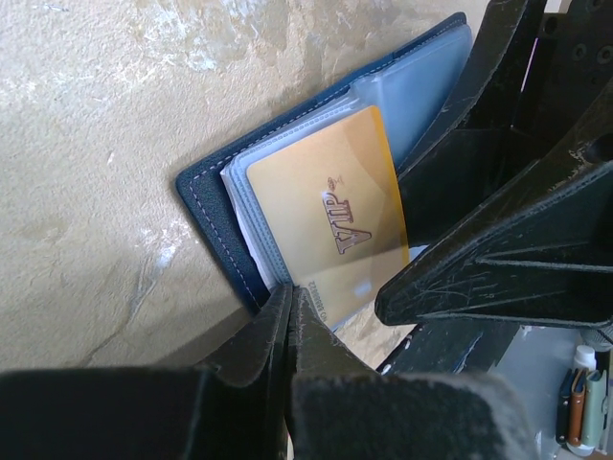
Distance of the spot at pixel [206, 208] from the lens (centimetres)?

approximately 12.1 cm

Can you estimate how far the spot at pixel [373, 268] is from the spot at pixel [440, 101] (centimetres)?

approximately 8.8 cm

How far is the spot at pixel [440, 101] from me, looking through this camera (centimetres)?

approximately 17.9 cm

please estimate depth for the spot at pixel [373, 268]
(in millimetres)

approximately 164 mm

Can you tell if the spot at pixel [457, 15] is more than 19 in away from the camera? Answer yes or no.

no

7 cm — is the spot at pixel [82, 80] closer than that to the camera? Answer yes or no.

no

